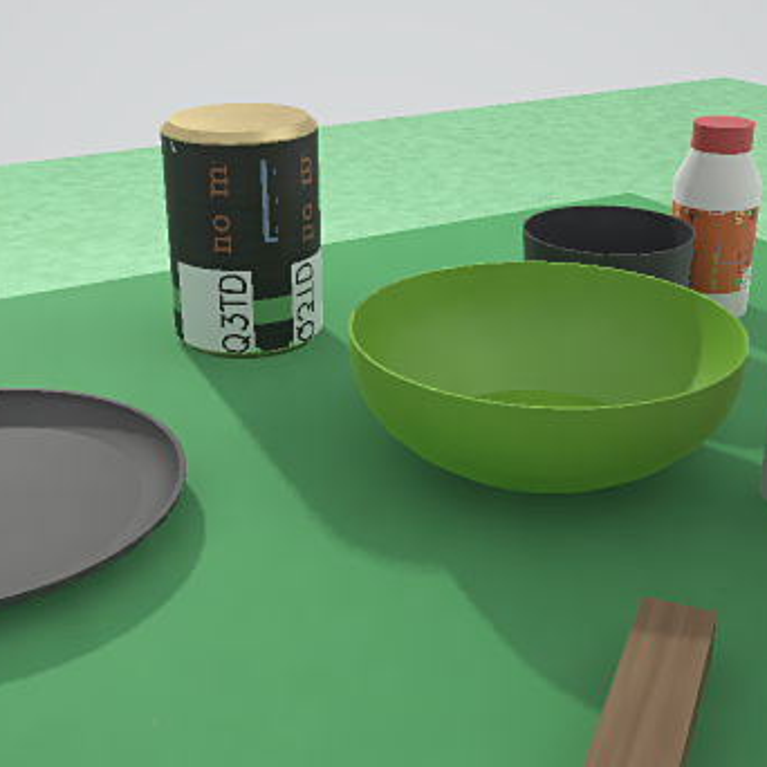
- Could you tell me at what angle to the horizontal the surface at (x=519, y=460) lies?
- Approximately 66°
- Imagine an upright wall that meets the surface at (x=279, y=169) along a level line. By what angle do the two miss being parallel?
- Approximately 0°
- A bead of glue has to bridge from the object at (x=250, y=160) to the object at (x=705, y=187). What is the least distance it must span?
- Approximately 18.2 centimeters
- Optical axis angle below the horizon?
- Approximately 24°
